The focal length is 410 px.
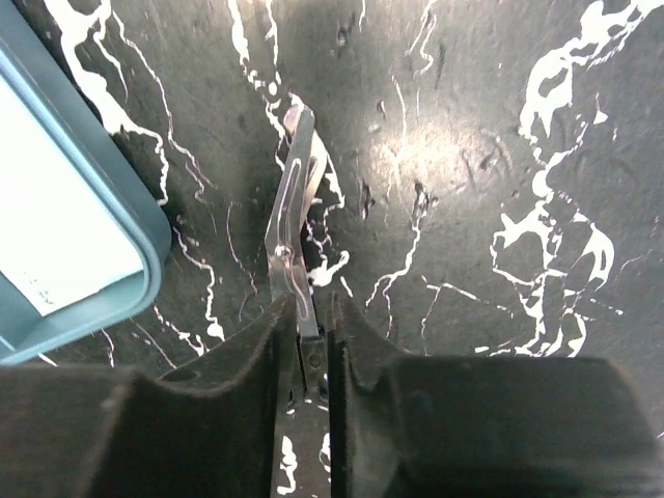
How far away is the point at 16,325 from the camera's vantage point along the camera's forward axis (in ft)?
0.522

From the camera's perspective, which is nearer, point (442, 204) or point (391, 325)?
point (442, 204)

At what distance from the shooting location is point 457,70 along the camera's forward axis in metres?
0.133

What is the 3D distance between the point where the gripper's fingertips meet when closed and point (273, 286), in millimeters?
29

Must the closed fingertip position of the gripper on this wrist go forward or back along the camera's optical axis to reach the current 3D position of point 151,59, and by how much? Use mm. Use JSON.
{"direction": "back", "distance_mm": 19}

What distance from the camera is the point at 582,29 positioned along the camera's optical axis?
12.8 centimetres

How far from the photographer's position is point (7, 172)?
143mm

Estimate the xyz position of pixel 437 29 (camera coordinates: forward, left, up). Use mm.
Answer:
(127, -33, 70)

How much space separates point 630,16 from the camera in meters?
0.127

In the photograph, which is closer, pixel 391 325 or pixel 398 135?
pixel 398 135

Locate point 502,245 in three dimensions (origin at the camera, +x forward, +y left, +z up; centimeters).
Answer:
(16.5, -6.9, 0.3)

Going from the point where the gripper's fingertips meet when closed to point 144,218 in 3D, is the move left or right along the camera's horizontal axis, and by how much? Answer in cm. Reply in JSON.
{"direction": "left", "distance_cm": 5.6}

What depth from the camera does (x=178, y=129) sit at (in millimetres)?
141

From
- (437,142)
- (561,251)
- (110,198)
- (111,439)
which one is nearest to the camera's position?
(111,439)

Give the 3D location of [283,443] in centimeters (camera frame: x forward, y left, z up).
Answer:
(22.4, 2.7, -10.5)

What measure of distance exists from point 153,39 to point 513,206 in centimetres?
13.9

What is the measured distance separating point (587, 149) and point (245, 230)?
0.430 feet

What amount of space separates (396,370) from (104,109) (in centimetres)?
14.2

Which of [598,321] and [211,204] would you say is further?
[598,321]

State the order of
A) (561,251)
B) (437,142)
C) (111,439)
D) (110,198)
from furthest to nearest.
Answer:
(561,251) → (437,142) → (110,198) → (111,439)

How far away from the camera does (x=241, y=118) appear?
0.459ft

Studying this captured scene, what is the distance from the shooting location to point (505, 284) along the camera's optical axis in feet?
0.574

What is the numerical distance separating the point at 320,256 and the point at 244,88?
0.069 m

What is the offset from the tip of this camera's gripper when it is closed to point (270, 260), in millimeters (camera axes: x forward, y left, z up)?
(16, 17, 14)

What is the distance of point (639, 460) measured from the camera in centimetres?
2.9

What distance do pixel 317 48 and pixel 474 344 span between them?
14.4cm

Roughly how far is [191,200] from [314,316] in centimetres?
7.0
